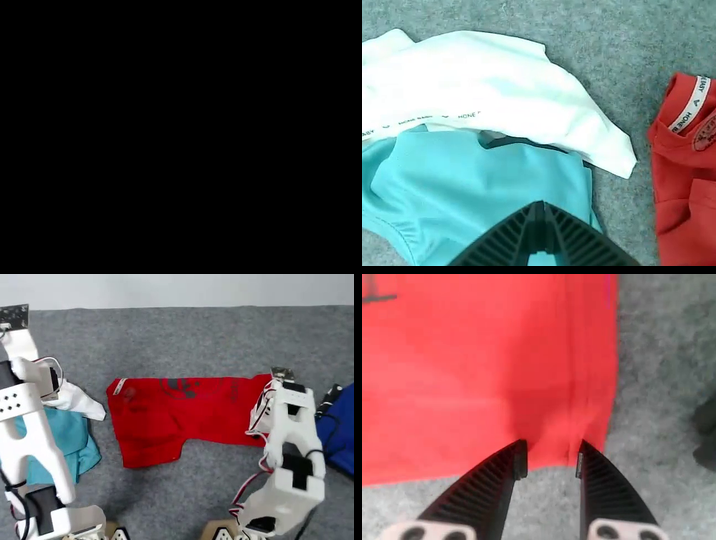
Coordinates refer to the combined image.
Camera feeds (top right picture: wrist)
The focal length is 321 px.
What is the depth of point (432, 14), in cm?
28.1
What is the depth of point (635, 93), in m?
0.276
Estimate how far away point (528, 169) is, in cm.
23.5
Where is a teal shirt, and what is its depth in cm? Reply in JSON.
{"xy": [472, 192], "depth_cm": 21.6}
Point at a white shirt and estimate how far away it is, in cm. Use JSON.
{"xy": [477, 92], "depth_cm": 22.3}
